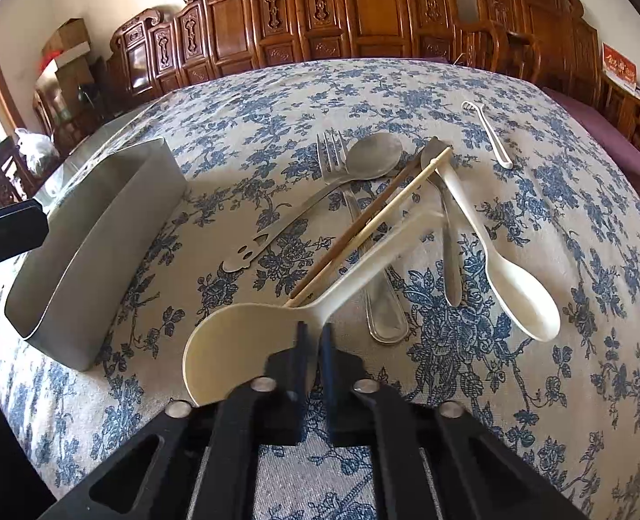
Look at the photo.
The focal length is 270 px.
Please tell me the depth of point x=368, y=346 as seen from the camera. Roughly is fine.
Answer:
13 centimetres.
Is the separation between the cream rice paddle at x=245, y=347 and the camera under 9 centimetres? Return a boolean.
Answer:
False
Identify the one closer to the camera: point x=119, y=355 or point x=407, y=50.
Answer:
Point x=119, y=355.
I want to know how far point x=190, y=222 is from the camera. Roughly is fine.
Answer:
20 centimetres.
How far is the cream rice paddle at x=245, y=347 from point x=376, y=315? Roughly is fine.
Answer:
7 centimetres.
